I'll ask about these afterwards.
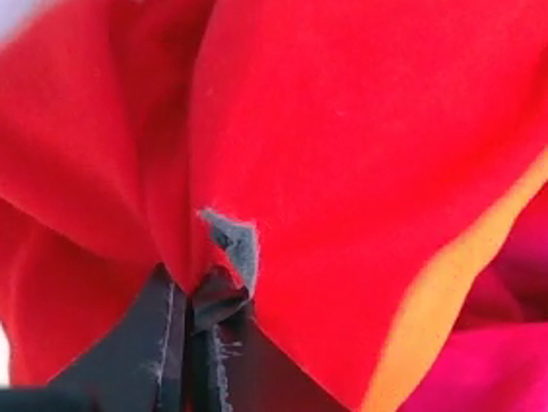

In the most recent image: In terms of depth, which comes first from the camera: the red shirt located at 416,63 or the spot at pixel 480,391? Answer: the red shirt located at 416,63
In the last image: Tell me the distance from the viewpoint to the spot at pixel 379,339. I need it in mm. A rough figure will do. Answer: around 177 mm
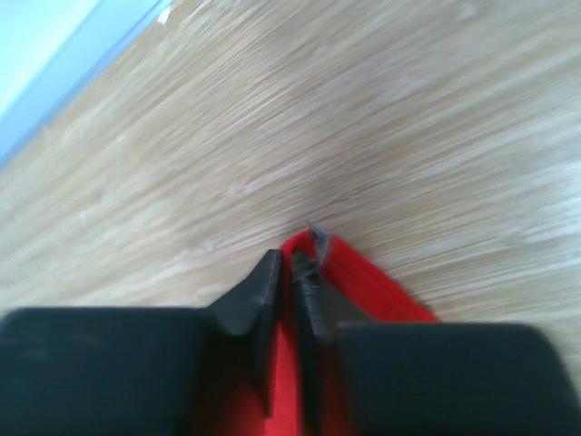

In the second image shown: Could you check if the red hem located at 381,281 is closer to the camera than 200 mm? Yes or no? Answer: yes
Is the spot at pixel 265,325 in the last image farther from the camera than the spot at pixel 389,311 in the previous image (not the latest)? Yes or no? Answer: no
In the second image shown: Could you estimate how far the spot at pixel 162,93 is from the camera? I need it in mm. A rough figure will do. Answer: around 167 mm
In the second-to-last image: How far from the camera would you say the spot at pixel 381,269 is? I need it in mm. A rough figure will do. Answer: around 172 mm
